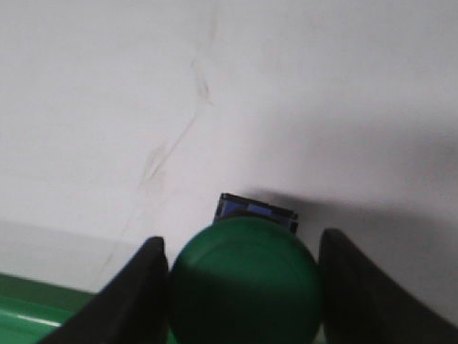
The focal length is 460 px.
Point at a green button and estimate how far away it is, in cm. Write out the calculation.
Location: (245, 292)
Endpoints: (170, 297), (321, 297)
Size in the image = 321 - 170 = 151 px
True size ~ 3.3 cm
Distance = focal length * true size / size in the image = 460 * 3.3 / 151 = 10.1 cm
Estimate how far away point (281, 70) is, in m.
0.208
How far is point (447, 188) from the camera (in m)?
0.195
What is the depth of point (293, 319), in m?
0.102
